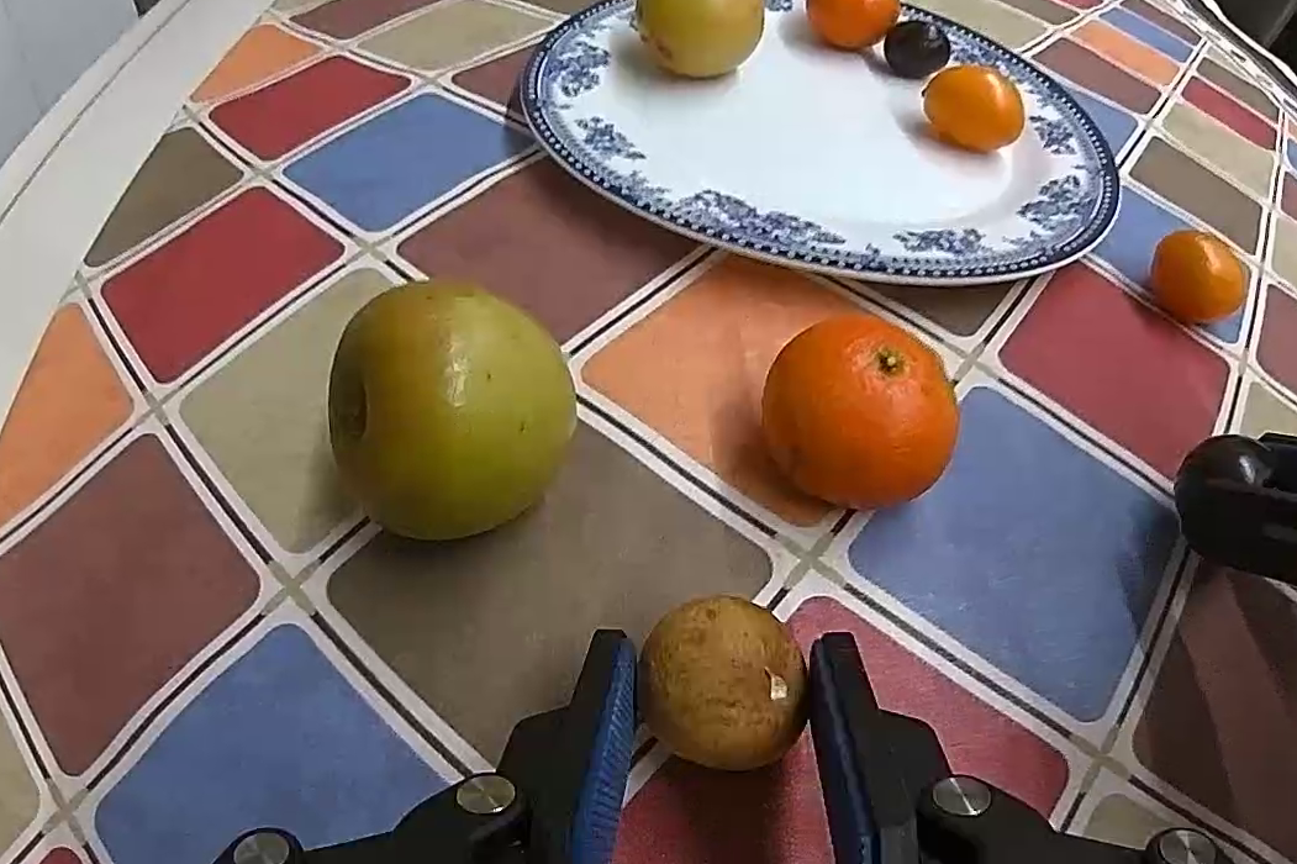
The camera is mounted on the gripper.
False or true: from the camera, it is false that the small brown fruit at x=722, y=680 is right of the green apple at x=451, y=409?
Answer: false
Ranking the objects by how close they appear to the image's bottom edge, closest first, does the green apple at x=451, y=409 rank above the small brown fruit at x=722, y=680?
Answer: no
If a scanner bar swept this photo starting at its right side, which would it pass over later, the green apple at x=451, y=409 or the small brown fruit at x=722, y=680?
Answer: the green apple
